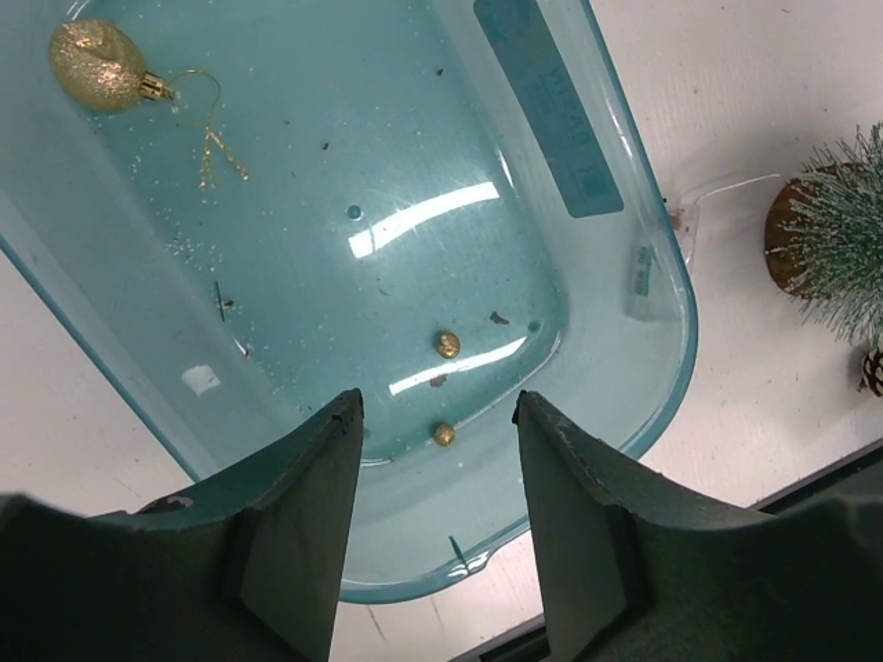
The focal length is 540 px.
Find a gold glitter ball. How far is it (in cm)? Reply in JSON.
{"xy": [97, 62], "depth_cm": 23.5}
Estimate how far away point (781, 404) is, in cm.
42.4
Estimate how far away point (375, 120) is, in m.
0.30
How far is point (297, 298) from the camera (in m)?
0.31
